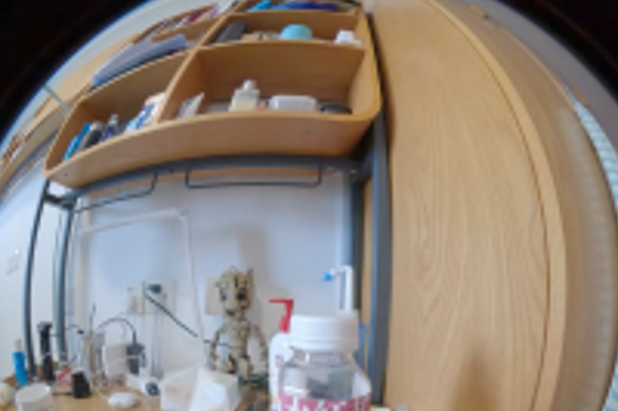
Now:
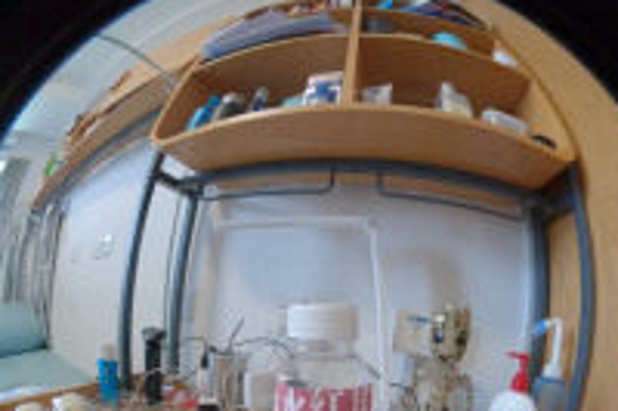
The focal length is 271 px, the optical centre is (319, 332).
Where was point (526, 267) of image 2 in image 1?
[340, 227]
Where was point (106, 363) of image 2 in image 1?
[17, 354]
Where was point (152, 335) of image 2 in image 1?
[43, 326]
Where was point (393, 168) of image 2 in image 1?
[199, 164]
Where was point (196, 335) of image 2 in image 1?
[74, 324]
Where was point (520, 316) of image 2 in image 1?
[333, 272]
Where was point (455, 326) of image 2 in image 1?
[235, 284]
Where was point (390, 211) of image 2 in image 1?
[208, 198]
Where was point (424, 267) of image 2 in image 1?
[235, 240]
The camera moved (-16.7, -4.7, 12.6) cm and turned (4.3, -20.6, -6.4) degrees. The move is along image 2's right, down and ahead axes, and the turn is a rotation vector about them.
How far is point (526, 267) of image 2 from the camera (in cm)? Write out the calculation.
Same point in image 1: (340, 227)
Lens distortion: too large to triangulate
Depth by eye: about 45.4 cm
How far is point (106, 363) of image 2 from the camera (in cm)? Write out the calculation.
Same point in image 1: (17, 354)
Lens distortion: too large to triangulate
Depth by eye: about 36.3 cm
